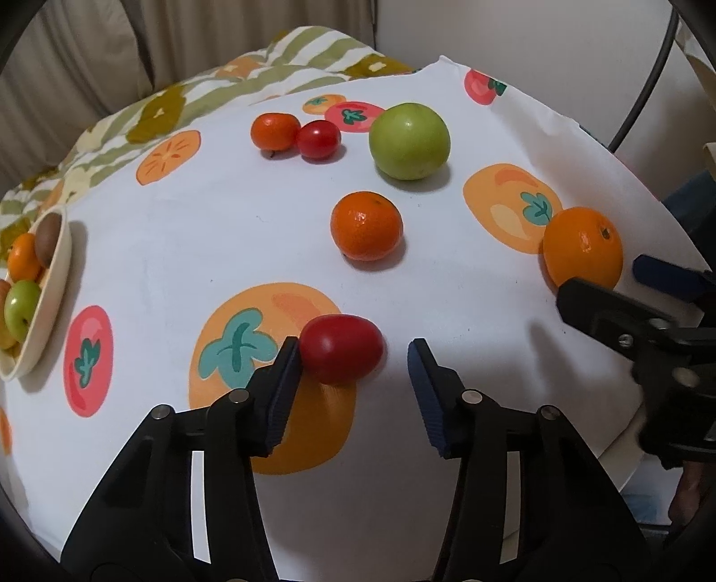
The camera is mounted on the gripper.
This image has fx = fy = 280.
How far is the spot at pixel (491,112) from where the picture was taken? Give it in centimeters. Digits only.
Answer:
22.7
distance camera the spot at pixel (329,82)
Give it in centimeters. Digits only.
Answer:
57.2
how much further is the spot at pixel (305,164) than the spot at pixel (338,351) from the cam
Give it in centimeters. Digits only.
Answer:
8.6
What's the camera's distance to the spot at pixel (512,266)? Give it in centimeters. Digits only.
Answer:
14.7
Measure the straight-line distance from the spot at pixel (512,266) to the spot at pixel (190,259). Give it in centimeters. Digits only.
Answer:
19.9
What distance is the spot at pixel (190,259) from the camera at? Give it in centimeters. Digits only.
Answer:
15.4
Given 10 cm, is the spot at pixel (384,301) nearer the camera than that? (yes/no)
Answer:
No.
